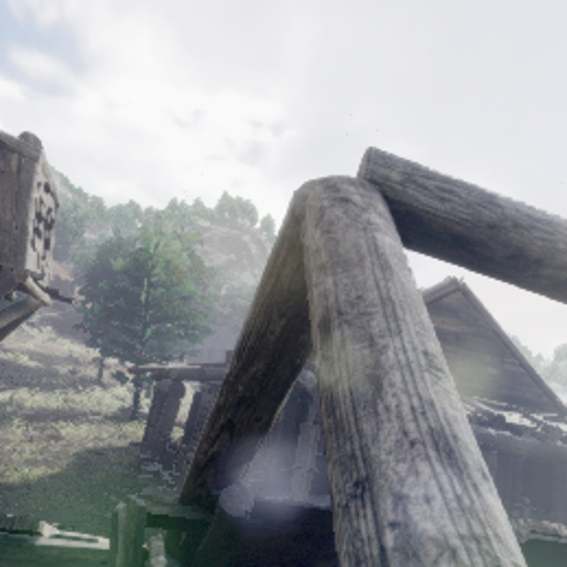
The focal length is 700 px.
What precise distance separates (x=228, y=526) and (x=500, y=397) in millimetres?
14911

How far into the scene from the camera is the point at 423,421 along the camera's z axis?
175 cm

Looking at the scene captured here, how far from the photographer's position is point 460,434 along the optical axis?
5.76ft

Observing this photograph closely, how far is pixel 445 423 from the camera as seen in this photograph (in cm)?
176

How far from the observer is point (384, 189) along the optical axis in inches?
147

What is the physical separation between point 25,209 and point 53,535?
428 inches

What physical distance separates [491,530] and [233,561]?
20.7 feet

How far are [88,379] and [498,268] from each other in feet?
150

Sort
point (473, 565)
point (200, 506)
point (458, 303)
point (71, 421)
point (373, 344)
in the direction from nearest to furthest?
point (473, 565) → point (373, 344) → point (200, 506) → point (458, 303) → point (71, 421)

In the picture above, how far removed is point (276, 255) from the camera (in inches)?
157

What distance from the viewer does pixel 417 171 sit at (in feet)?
12.5

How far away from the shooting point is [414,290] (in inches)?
103

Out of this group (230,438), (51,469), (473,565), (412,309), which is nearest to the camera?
(473,565)

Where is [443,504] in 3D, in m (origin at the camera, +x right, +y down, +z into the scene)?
(0.35, 0.49, 1.45)

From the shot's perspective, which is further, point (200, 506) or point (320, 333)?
point (200, 506)

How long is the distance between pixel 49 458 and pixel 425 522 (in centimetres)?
2520

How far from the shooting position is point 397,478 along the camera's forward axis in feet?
5.15

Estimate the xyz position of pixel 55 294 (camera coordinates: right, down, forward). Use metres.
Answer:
(-5.94, 0.51, 20.10)

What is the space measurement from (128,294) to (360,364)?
33.7 meters

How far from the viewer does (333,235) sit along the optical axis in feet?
9.77

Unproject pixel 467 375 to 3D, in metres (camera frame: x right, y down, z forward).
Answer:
(5.09, 2.55, 18.69)

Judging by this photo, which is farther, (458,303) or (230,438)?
(458,303)

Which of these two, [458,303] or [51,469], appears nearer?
[458,303]
